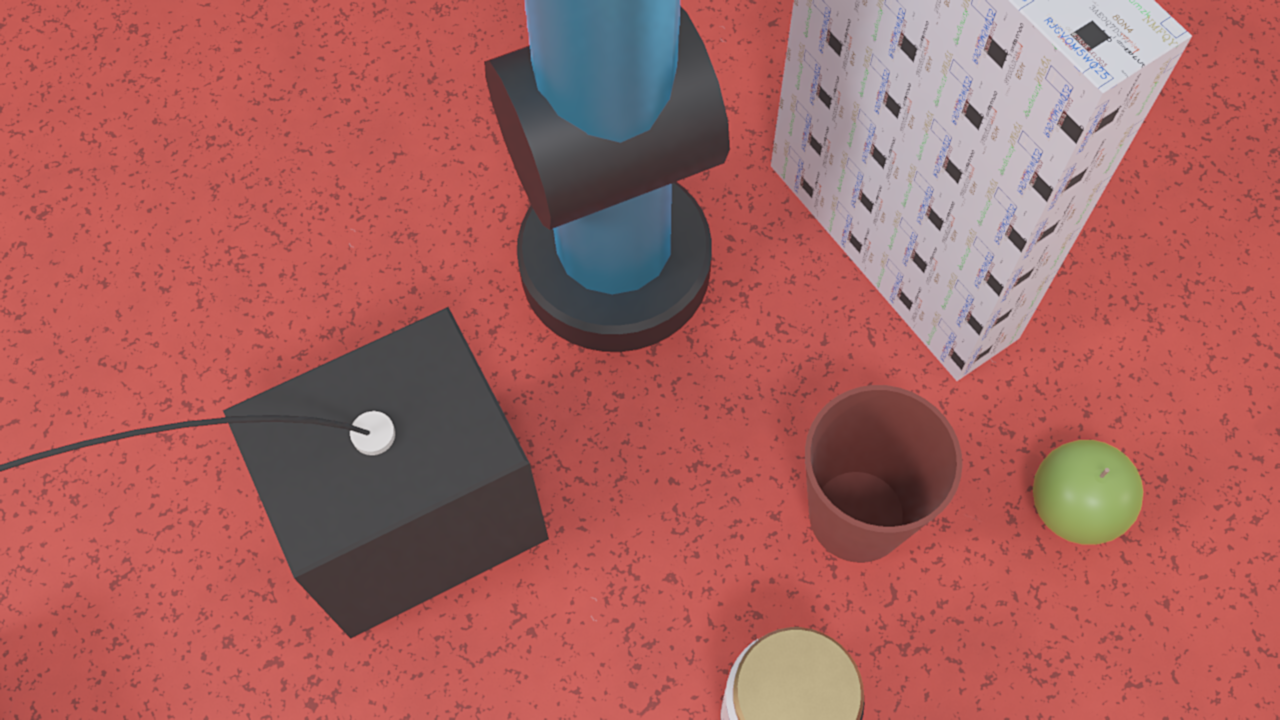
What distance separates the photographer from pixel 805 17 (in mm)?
761

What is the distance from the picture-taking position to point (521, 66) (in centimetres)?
68.6

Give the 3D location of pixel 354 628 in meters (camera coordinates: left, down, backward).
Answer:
(0.164, 0.154, -0.775)

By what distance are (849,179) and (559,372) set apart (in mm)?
217

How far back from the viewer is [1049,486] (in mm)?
778

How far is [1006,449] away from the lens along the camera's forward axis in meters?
0.833

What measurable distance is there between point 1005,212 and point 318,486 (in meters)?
0.376

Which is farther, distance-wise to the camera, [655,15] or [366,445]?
[366,445]

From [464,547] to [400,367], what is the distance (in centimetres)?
11.1

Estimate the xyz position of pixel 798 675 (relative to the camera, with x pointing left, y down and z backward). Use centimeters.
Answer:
(-8.0, 15.9, -67.9)

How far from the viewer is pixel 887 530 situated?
0.706 metres

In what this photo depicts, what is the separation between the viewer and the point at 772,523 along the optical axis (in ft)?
2.676

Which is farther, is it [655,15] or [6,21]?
[6,21]

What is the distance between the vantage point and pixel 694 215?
864 millimetres

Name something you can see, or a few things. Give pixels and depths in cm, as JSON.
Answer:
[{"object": "box", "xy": [964, 144], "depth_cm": 68.9}]

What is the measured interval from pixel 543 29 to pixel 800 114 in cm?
26.1

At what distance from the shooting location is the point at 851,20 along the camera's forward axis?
719mm

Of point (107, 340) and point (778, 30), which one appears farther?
point (778, 30)
